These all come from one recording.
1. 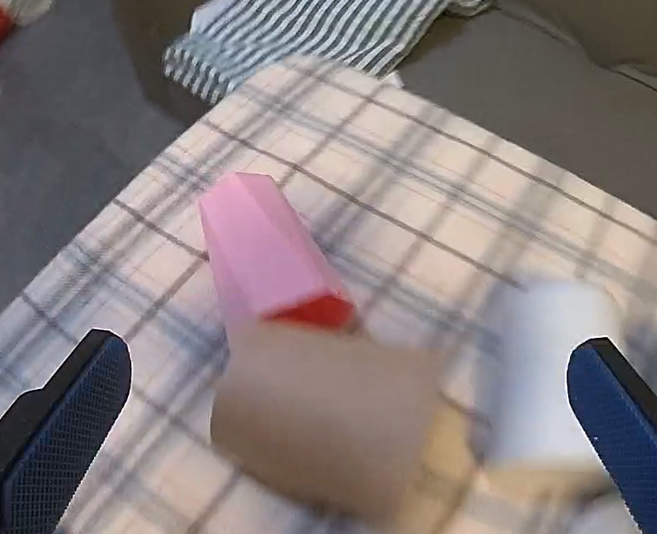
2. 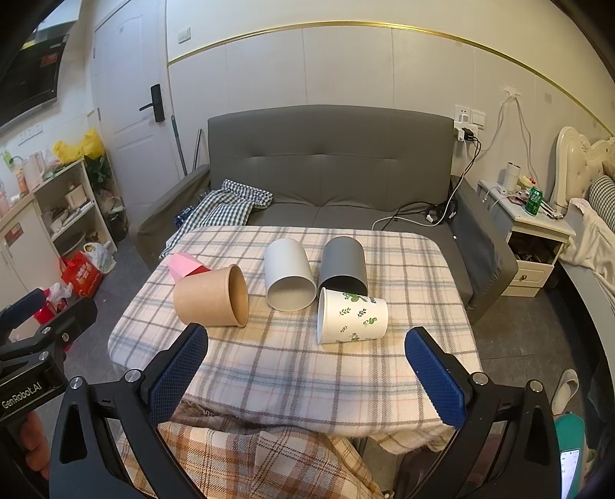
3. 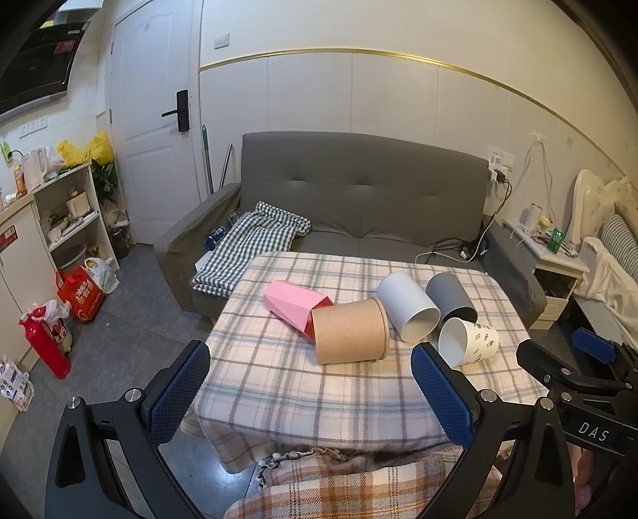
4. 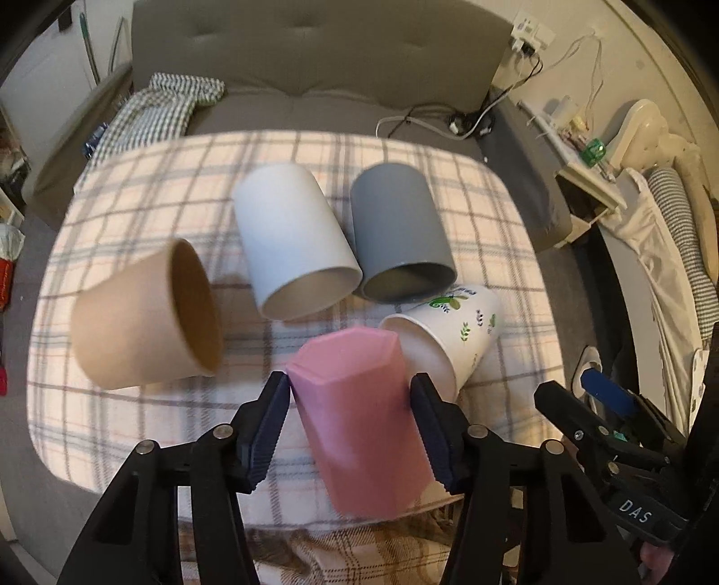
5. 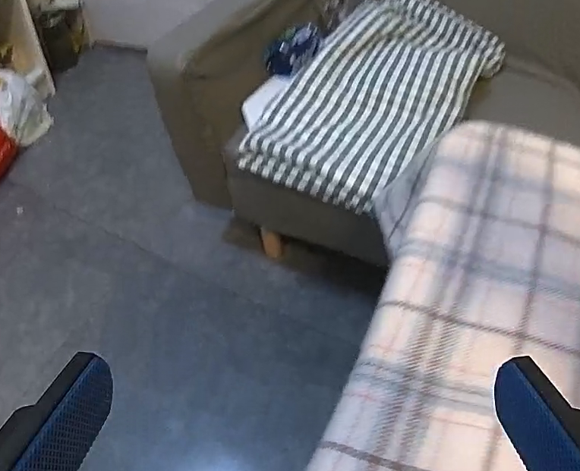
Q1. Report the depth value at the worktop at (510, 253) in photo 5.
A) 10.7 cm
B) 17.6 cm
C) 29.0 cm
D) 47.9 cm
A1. C)

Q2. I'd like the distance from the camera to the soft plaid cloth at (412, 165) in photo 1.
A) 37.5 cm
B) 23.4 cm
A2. A)

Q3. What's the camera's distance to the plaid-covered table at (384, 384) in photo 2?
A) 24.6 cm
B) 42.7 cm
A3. A)

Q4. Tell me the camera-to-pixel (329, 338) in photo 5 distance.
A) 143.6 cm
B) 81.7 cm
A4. B)

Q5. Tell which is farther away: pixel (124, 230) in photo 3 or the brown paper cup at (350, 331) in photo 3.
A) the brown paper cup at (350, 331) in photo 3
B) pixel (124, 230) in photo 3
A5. B)

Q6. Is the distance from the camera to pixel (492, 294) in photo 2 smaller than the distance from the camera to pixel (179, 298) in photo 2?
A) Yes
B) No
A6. B)

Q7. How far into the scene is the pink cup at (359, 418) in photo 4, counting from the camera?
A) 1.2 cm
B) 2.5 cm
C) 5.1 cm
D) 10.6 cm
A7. D)

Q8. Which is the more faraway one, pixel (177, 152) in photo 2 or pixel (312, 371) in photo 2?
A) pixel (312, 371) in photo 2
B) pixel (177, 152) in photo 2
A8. B)

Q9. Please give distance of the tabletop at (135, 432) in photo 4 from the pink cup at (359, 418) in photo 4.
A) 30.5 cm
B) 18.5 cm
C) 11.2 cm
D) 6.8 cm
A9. B)

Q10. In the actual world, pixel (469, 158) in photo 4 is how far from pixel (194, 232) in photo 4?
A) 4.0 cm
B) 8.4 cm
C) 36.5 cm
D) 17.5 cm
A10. C)

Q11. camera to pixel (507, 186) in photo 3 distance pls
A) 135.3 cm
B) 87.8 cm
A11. B)

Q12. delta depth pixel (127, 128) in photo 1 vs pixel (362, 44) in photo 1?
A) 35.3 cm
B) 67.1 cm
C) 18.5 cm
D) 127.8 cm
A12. A)

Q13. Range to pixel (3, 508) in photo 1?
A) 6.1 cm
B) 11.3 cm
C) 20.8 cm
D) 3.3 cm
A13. A)

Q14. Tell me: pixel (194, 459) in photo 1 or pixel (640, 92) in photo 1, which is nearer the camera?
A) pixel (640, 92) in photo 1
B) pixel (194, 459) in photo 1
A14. B)

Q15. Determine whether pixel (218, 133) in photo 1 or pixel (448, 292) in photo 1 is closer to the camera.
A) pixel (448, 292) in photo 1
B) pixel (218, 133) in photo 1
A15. A)

